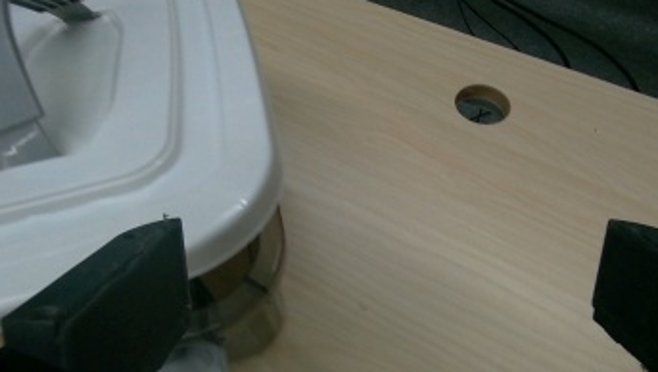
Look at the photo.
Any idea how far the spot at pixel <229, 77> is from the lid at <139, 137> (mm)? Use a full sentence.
The actual distance between the spot at pixel <229, 77> and the lid at <139, 137> is close to 52 millimetres.

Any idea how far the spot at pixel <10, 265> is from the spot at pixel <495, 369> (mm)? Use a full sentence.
The actual distance between the spot at pixel <10, 265> and the spot at pixel <495, 369> is close to 255 millimetres.

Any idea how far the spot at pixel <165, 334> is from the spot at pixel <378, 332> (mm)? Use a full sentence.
The actual distance between the spot at pixel <165, 334> and the spot at pixel <378, 332> is close to 214 millimetres.

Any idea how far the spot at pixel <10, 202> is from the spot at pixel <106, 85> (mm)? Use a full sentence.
The actual distance between the spot at pixel <10, 202> and the spot at pixel <106, 85> is close to 78 millimetres.

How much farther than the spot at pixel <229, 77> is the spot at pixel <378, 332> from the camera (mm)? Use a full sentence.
The front-to-back separation from the spot at pixel <229, 77> back to the spot at pixel <378, 332> is 54 millimetres.

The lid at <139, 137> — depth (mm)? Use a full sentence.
The lid at <139, 137> appears at a camera distance of 198 millimetres.

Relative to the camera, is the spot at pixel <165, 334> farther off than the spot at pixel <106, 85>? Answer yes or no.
no

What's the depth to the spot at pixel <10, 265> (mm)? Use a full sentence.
The estimated depth of the spot at pixel <10, 265> from the camera is 160 millimetres.

